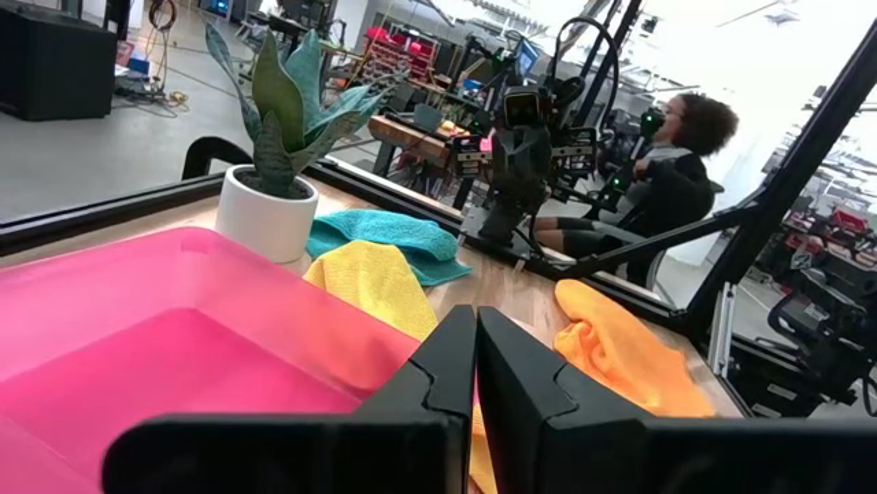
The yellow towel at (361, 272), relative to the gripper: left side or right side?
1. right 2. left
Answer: 2.
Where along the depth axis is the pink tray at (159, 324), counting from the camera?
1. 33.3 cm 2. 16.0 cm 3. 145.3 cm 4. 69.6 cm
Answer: 1.
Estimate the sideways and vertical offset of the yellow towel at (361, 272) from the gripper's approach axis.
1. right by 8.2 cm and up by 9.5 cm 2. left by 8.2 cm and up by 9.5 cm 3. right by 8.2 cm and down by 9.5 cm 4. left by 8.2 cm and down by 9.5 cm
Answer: 4.
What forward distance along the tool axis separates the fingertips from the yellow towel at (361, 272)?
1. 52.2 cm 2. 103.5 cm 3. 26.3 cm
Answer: 3.
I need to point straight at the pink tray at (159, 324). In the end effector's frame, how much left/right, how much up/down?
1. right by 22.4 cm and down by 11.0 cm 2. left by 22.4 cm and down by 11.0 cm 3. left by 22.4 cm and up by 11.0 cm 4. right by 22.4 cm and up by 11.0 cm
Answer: 2.
